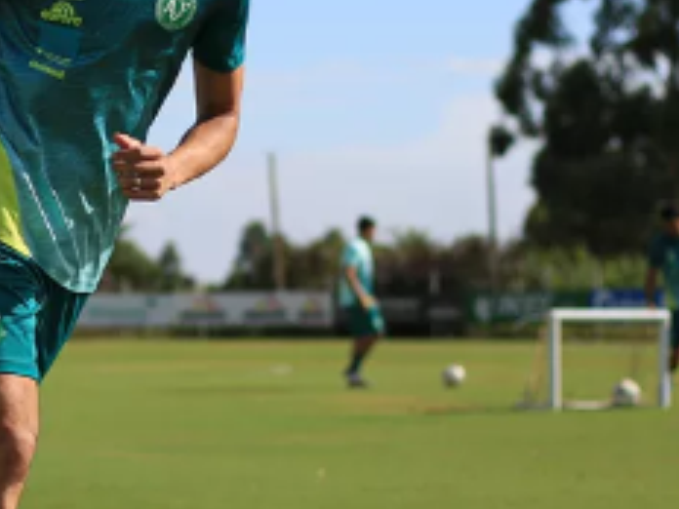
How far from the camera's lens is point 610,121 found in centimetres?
6971

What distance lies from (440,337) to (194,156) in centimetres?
5780

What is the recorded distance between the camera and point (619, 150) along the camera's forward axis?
6968cm

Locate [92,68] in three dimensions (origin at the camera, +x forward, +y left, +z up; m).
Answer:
(5.32, 0.60, 0.45)

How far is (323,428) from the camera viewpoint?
20267 mm

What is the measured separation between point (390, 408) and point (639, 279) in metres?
42.7

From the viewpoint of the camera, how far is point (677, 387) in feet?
93.0

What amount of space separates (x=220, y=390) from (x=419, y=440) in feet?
34.6

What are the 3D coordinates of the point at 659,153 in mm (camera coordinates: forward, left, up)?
(69425, -9997, 3160)

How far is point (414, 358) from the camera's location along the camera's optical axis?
43.5 m

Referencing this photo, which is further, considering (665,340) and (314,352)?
(314,352)

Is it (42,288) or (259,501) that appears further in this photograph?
(259,501)

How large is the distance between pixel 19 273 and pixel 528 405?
1876 centimetres

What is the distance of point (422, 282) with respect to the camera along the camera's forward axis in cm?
6490

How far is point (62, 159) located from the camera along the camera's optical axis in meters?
5.32

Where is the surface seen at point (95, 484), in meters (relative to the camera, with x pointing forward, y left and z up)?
(14.33, 1.59, -1.49)

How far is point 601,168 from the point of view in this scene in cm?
6836

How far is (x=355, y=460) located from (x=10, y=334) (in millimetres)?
11095

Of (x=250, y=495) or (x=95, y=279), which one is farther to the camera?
(x=250, y=495)

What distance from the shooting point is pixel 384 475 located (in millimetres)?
14893

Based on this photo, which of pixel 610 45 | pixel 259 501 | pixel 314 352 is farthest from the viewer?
pixel 610 45

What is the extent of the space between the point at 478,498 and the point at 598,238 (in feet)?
188

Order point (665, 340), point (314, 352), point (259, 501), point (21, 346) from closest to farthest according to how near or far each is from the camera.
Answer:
point (21, 346) < point (259, 501) < point (665, 340) < point (314, 352)
